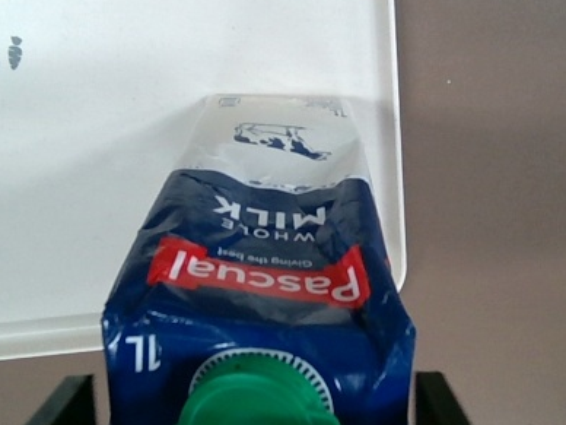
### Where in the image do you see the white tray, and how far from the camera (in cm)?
(41, 161), 30.9 cm

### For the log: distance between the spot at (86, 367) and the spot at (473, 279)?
24.6 cm

